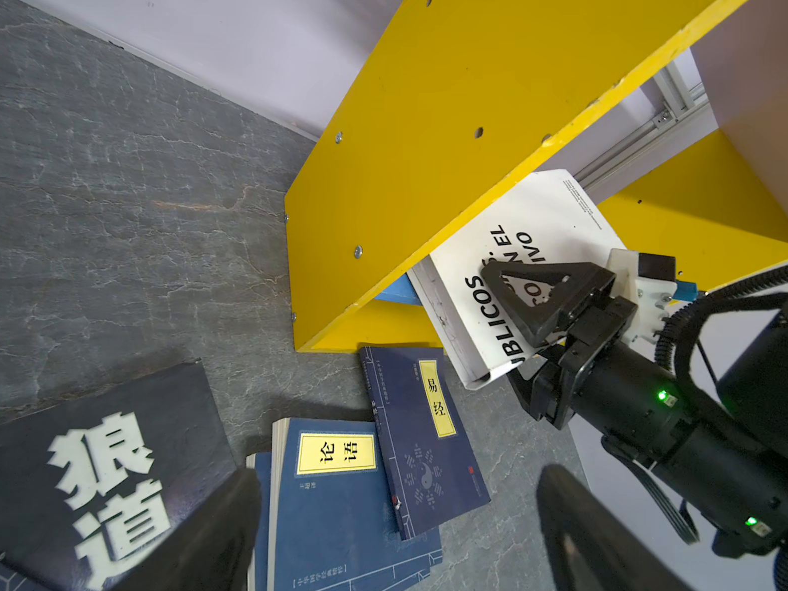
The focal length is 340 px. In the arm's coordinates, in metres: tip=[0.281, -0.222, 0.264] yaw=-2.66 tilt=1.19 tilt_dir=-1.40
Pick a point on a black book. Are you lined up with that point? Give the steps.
Black book: at (77, 469)
Spot straight below the gripper: (185, 532)
Error right in the image ≈ -0.078 m
Error up in the image ≈ 0.030 m
Image right, in the arm's axes = (cos(yaw), sin(yaw)) = (cos(-2.66), sin(-2.66)) = (-0.886, -0.463)
Image up, in the arm's axes = (-sin(yaw), cos(yaw)) = (0.463, -0.886)
Move = error right · image right + error up · image up = -0.078 · (-0.886, -0.463) + 0.030 · (0.463, -0.886) = (0.083, 0.010) m
Target = tip + move = (0.281, -0.222) + (0.083, 0.010) = (0.364, -0.212) m
Distance to move = √(0.083² + 0.010²) = 0.084 m
Lined up (within 0.02 m)? 0.084 ≥ 0.02, so no
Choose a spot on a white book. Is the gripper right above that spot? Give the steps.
White book: at (551, 223)
Spot straight below the gripper: (185, 532)
Error right in the image ≈ 0.205 m
Error up in the image ≈ 0.233 m
Image right, in the arm's axes = (cos(yaw), sin(yaw)) = (cos(-2.66), sin(-2.66)) = (-0.886, -0.463)
Image up, in the arm's axes = (-sin(yaw), cos(yaw)) = (0.463, -0.886)
Move = error right · image right + error up · image up = 0.205 · (-0.886, -0.463) + 0.233 · (0.463, -0.886) = (-0.074, -0.301) m
Target = tip + move = (0.281, -0.222) + (-0.074, -0.301) = (0.207, -0.523) m
Distance to move = √((-0.074)² + (-0.301)²) = 0.310 m
Lined up (within 0.02 m)? 0.310 ≥ 0.02, so no
